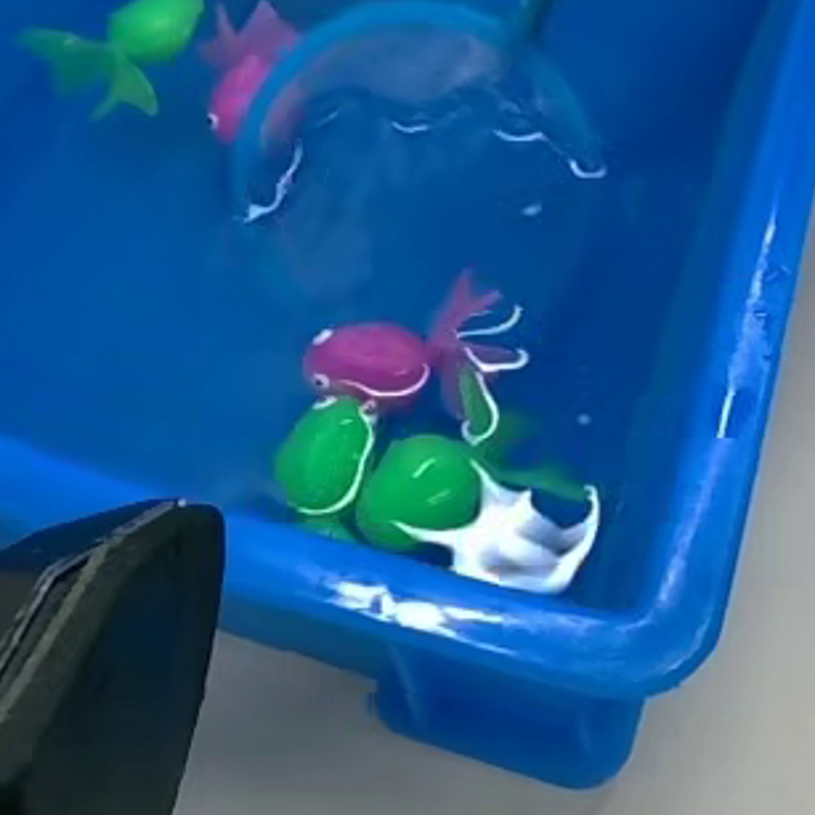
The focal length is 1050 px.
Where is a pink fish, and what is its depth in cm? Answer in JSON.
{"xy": [378, 362], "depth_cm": 19.5}
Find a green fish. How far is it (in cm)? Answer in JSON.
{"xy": [149, 30], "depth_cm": 22.3}
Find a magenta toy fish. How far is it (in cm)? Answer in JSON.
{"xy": [242, 54], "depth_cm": 22.8}
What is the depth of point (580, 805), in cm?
18.4
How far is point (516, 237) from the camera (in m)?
0.216
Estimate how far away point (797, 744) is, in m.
0.189
